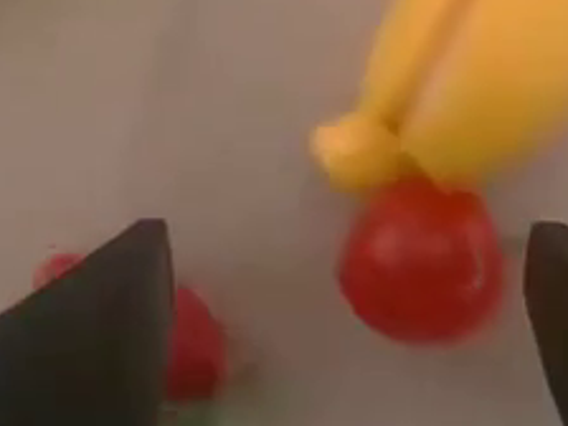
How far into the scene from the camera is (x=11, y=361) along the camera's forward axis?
0.219 feet

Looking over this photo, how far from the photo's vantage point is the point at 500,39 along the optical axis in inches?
4.54

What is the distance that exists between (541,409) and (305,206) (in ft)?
0.169

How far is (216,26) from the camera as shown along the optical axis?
0.485ft

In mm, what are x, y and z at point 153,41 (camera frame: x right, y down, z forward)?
(-24, -32, 149)

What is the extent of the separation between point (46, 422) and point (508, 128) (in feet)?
0.262

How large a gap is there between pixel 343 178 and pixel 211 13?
42 millimetres

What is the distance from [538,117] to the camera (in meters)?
0.118

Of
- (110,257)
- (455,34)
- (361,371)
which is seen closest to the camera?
(110,257)

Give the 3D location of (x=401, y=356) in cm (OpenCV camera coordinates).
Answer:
(2.0, 2.4, 14.4)

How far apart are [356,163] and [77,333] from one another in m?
0.066

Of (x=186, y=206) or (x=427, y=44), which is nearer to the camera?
(x=427, y=44)

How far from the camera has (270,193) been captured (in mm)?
146

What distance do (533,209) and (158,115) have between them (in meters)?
0.068

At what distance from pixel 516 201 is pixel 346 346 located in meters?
0.038

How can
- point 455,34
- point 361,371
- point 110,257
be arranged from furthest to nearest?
point 361,371
point 455,34
point 110,257

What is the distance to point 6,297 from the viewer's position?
5.94 inches

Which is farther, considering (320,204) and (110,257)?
(320,204)

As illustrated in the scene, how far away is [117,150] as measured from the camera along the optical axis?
5.88 inches

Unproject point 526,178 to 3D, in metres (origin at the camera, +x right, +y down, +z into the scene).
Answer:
(0.041, -0.006, 0.142)

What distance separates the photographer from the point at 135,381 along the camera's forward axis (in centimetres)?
9.1

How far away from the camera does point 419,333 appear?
130 millimetres
